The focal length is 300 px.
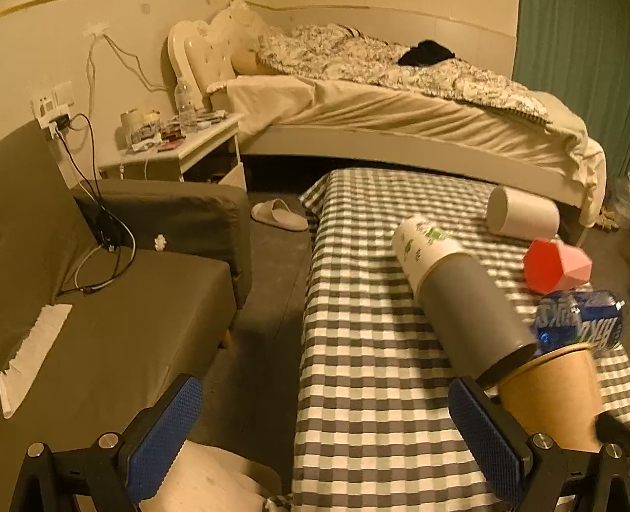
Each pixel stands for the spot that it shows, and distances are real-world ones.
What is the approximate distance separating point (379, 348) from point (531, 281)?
0.217 metres

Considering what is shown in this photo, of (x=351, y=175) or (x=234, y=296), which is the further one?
(x=234, y=296)

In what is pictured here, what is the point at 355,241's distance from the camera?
35.8 centimetres

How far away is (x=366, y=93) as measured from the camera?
1091 millimetres

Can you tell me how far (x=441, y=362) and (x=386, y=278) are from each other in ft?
0.358

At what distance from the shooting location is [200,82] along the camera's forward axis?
1.165 meters

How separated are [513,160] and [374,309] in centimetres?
122.4

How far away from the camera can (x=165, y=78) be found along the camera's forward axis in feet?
3.543

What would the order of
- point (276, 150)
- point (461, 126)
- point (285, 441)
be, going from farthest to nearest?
point (276, 150) → point (461, 126) → point (285, 441)

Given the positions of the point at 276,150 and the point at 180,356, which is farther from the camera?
the point at 276,150

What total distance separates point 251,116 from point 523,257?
3.961 ft

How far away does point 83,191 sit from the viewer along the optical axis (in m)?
0.654

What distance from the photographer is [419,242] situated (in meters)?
0.269

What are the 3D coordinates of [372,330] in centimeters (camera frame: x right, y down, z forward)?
(5.2, 6.6, 25.9)

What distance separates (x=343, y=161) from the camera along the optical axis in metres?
1.487

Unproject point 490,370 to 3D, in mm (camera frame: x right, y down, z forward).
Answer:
(140, 87, 196)

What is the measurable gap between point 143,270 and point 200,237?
163 mm

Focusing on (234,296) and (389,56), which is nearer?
(234,296)

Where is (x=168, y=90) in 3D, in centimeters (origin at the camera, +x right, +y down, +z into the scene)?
(-68.0, -79.3, 113.1)

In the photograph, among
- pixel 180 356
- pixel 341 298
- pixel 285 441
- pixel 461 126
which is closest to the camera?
pixel 341 298

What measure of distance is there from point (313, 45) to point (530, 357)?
1.728m

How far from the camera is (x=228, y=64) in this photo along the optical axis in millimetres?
1325

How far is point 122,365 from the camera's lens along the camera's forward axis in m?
0.442
